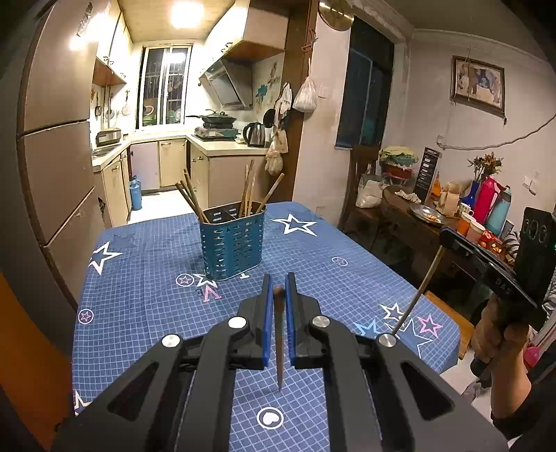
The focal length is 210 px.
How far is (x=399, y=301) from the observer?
427mm

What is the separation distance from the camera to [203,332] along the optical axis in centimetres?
32.3

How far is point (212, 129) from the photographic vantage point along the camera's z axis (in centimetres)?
184.4

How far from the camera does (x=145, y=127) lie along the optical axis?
2.478 m

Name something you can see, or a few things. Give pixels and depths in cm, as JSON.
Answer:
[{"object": "blue perforated utensil holder", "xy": [232, 243], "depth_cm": 42.1}, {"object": "blue star-printed tablecloth", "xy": [146, 278], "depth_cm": 40.6}]

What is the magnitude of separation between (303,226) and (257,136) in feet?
4.101

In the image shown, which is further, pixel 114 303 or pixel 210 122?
pixel 210 122

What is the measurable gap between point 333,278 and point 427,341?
27.5 cm

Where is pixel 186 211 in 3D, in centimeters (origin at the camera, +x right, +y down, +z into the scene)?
(-104.7, -20.6, 223.0)

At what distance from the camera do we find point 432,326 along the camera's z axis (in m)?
0.355

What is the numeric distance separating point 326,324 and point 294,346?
0.015m

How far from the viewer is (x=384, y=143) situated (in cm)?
202.6

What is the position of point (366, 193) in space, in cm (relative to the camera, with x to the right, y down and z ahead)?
(76.9, -32.9, 176.1)

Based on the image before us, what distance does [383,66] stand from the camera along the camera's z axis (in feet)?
4.994

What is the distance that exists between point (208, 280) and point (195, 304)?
0.247ft

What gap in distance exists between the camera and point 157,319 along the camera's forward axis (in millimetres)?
325

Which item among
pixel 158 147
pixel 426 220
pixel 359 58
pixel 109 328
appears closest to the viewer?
pixel 109 328
